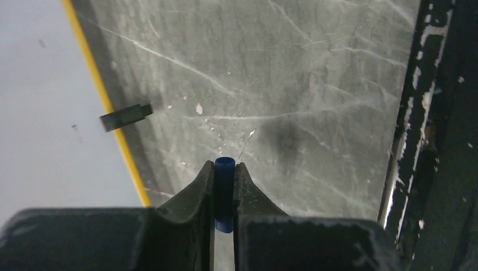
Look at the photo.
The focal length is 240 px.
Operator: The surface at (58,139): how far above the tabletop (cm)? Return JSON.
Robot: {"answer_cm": 5.7}
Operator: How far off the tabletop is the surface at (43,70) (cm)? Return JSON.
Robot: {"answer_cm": 5.1}
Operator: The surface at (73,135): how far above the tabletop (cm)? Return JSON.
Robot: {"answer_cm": 4.9}
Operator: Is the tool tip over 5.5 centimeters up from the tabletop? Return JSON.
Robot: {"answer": false}
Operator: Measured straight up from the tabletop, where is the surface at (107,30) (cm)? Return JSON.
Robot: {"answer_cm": 0.0}
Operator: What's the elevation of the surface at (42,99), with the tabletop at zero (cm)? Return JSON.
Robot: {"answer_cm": 5.8}
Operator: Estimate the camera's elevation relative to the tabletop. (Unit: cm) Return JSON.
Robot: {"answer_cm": 16.1}
